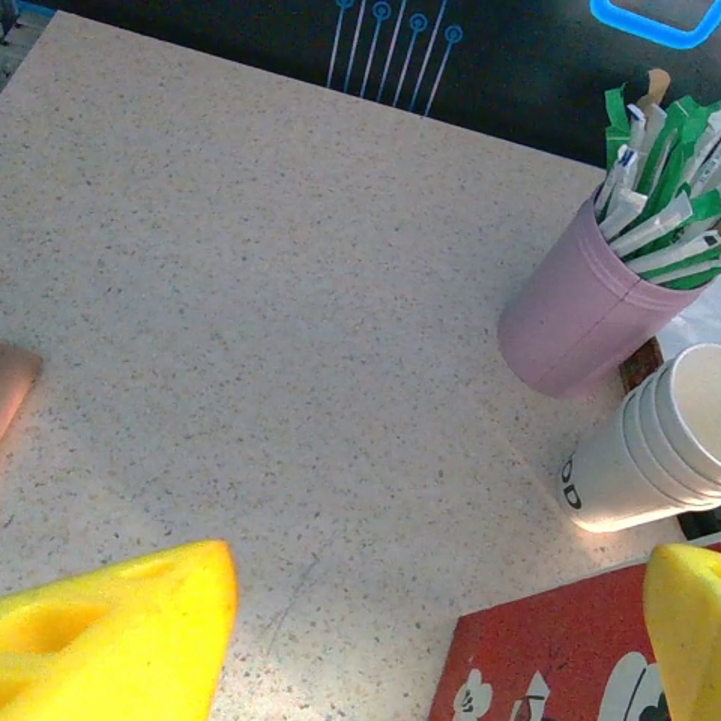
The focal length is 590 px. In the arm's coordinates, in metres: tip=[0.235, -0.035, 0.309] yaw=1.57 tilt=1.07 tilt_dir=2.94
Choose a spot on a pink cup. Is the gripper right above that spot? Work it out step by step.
Pink cup: pixel (583, 314)
Going straight down, the gripper lands at: (270, 682)
Offset right in the picture ~ 0.175 m
Offset up in the picture ~ 0.229 m
Picture right, in the arm's axes = (cos(yaw), sin(yaw)) = (cos(1.57), sin(1.57)) = (0.001, 1.000)
Picture up, in the arm's axes = (-sin(yaw), cos(yaw)) = (-1.000, 0.001)
Move = offset right * picture right + offset up * picture up = 0.175 * (0.001, 1.000) + 0.229 * (-1.000, 0.001) = (-0.229, 0.175) m
Target = tip + move = (0.235, -0.035) + (-0.229, 0.175) = (0.006, 0.140) m
Length of the move = sqrt((-0.229)**2 + 0.175**2) = 0.288 m
Lined up (within 0.02 m)? 0.288 >= 0.02, so no
